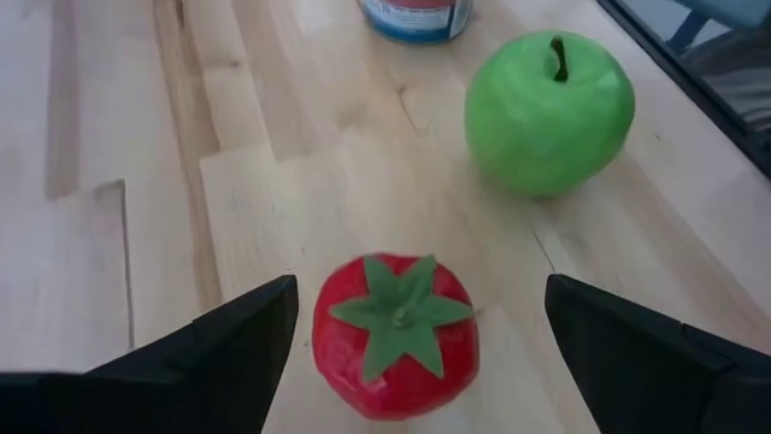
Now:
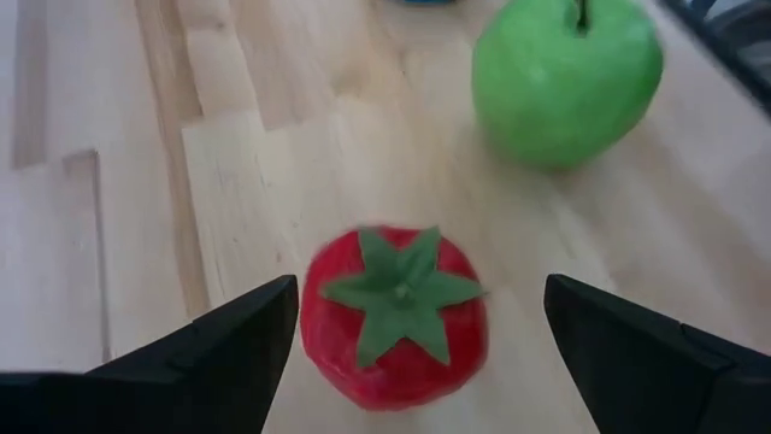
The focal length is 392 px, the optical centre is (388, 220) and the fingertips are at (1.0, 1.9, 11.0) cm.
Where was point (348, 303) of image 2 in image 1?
[355, 323]
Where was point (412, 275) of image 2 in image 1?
[411, 299]
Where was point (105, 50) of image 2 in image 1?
[131, 89]
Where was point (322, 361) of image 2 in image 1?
[332, 375]
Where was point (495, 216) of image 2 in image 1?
[489, 241]
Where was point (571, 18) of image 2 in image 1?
[551, 68]
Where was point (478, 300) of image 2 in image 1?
[470, 320]
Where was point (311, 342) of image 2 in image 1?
[322, 358]
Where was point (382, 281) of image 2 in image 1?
[384, 304]
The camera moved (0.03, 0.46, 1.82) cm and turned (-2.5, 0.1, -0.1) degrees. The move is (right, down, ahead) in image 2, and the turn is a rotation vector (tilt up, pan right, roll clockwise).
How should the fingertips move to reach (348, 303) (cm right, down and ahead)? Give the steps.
Match in image 1: (355, 323)
Lens distortion: small
With the camera's turn undone = (355, 323) rotated by (2.5, -0.1, 0.1) degrees = (354, 305)
Disparity in x = 354 - 348 = 6 px, too small to triangulate
Depth ~ 11.5 cm
Right of the camera = (x - centre x) * depth / focal length = (348 - 388) * 11.5 / 392 = -1.2 cm
Down from the camera = (y - centre y) * depth / focal length = (303 - 220) * 11.5 / 392 = 2.4 cm
From the fingertips = (right, down, depth) - fingertips = (-1.2, 2.4, 11.5) - (1.0, 1.9, 11.0) = (-2.2, 0.5, 0.5) cm
Between the fingers? maybe
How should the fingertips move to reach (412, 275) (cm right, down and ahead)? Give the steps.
Match in image 1: (411, 299)
Lens distortion: small
With the camera's turn undone = (411, 299) rotated by (2.5, -0.1, 0.1) degrees = (410, 281)
Disparity in y = 281 - 275 = 6 px, too small to triangulate
Depth ~ 11.9 cm
Right of the camera = (x - centre x) * depth / focal length = (412 - 388) * 11.9 / 392 = 0.7 cm
Down from the camera = (y - centre y) * depth / focal length = (275 - 220) * 11.9 / 392 = 1.7 cm
From the fingertips = (right, down, depth) - fingertips = (0.7, 1.7, 11.9) - (1.0, 1.9, 11.0) = (-0.3, -0.2, 0.9) cm
Between the fingers? maybe
